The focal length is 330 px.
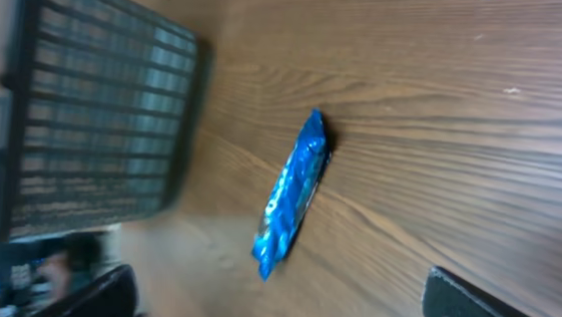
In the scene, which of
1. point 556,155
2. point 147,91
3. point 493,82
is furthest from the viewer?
point 147,91

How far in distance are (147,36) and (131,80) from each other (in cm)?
6.7

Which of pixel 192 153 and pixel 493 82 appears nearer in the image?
pixel 493 82

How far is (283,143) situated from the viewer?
1.355 ft

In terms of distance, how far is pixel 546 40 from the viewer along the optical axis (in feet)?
0.75

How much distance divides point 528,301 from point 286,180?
0.22m

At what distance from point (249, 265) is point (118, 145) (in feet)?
0.88

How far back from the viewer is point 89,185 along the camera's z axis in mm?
486

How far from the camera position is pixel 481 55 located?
0.26 m

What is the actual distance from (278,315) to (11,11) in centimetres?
46.1

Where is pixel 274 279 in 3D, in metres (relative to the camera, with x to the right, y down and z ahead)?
(-0.007, 0.149, 0.399)

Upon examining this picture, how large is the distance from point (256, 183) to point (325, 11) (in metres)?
0.23

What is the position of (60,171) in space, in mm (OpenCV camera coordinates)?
(-309, 18, 450)

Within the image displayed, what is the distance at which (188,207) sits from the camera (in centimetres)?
57.3

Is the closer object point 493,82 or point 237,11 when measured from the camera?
point 493,82

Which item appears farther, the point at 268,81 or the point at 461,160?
the point at 268,81

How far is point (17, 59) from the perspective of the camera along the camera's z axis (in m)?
0.37

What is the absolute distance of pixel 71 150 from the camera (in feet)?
1.47

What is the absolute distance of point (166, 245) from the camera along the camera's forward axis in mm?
621

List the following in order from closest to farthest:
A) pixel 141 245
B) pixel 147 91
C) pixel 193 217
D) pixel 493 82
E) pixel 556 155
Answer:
pixel 556 155
pixel 493 82
pixel 147 91
pixel 193 217
pixel 141 245

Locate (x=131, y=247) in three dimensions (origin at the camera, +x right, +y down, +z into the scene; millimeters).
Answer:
(-349, 207, 750)

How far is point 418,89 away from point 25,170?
481 mm

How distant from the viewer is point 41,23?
1.235 ft
